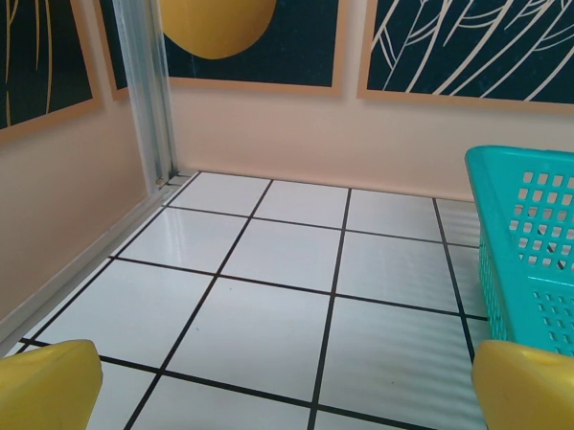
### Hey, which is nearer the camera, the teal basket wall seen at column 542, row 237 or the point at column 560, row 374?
The point at column 560, row 374.

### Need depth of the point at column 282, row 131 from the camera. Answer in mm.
Approx. 502mm.

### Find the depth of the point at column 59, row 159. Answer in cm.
Approx. 37.6cm.

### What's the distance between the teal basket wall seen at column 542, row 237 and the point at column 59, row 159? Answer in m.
Approx. 0.451m.

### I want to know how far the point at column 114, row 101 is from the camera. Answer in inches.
Approx. 17.8in.

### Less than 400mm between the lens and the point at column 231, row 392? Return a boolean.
True

